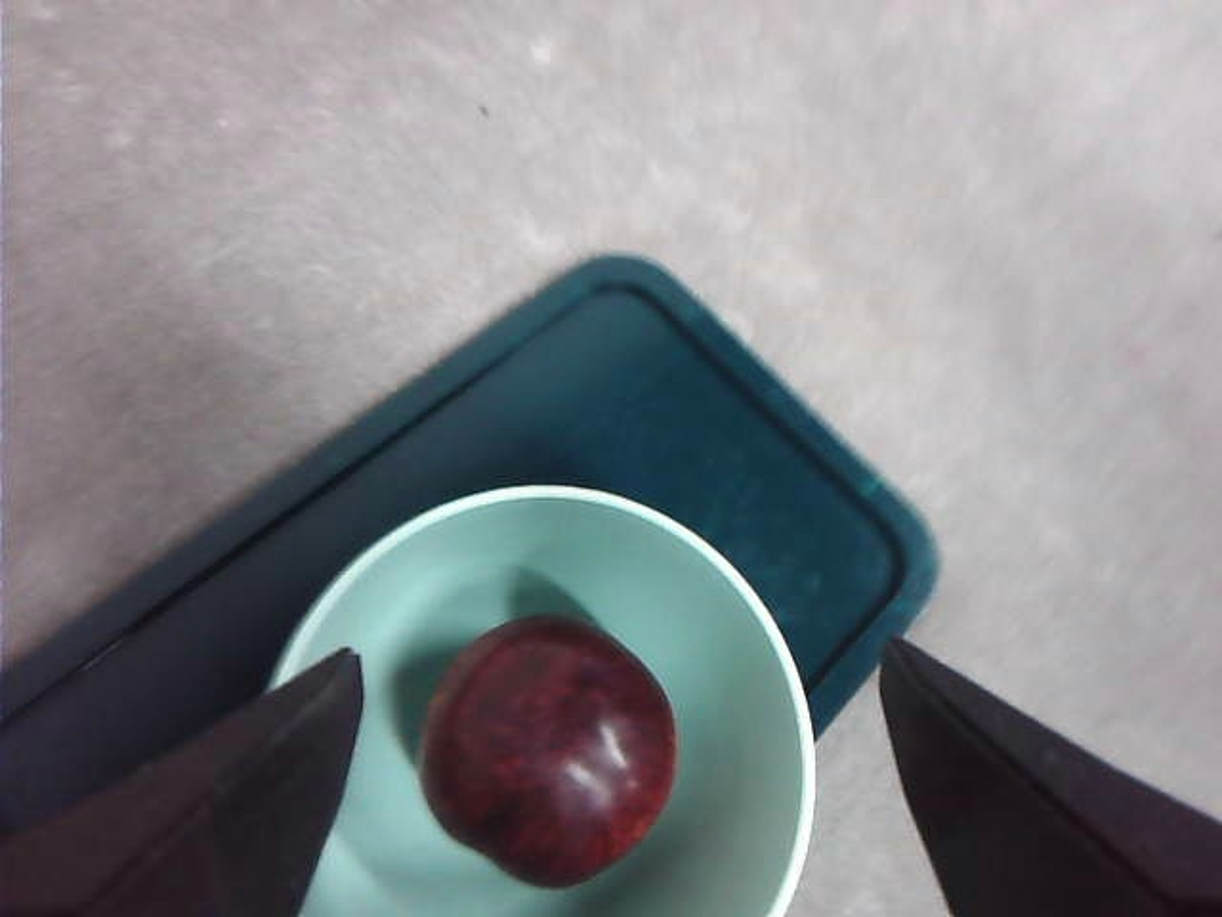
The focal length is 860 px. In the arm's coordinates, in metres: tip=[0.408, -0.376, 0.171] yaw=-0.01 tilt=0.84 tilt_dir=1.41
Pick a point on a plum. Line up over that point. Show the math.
Plum: pixel (548, 747)
Spot straight below the gripper: (572, 755)
Error right in the image ≈ -0.005 m
Error up in the image ≈ 0.002 m
Image right, in the arm's axes = (cos(yaw), sin(yaw)) = (cos(-0.01), sin(-0.01)) = (1.000, -0.010)
Image up, in the arm's axes = (-sin(yaw), cos(yaw)) = (0.010, 1.000)
Move = error right × image right + error up × image up = -0.005 × (1.000, -0.010) + 0.002 × (0.010, 1.000) = (-0.005, 0.002) m
New position = tip + move = (0.408, -0.376) + (-0.005, 0.002) = (0.403, -0.374) m
Length of the move = √((-0.005)² + 0.002²) = 0.005 m
Lined up before the move (within 0.02 m)? 0.005 < 0.02, so yes
